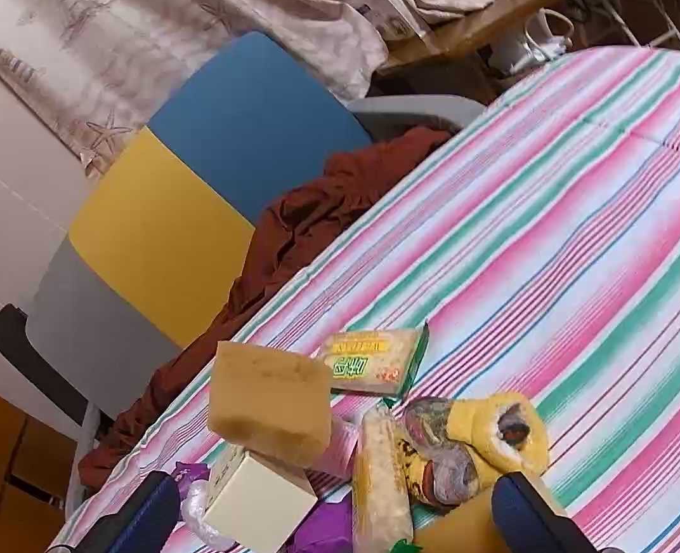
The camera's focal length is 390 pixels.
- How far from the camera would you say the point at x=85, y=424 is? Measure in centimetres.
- Estimated at 94cm.
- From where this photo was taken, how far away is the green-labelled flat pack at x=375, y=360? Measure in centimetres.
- The depth is 28cm.
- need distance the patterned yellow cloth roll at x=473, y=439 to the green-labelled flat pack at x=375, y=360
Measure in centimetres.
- Roughly 13cm in a straight line.
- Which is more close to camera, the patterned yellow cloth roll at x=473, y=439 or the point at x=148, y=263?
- I'd say the patterned yellow cloth roll at x=473, y=439.
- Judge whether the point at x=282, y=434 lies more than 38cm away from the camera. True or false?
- false
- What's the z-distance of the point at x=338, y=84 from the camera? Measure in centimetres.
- Around 104cm.
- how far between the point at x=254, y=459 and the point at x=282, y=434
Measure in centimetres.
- About 3cm apart.
